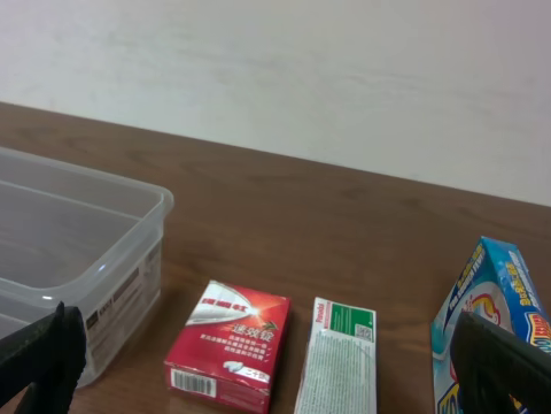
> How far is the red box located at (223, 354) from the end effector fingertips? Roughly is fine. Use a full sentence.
The separation between the fingertips and the red box measures 17 cm.
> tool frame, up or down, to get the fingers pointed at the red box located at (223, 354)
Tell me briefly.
Go down.
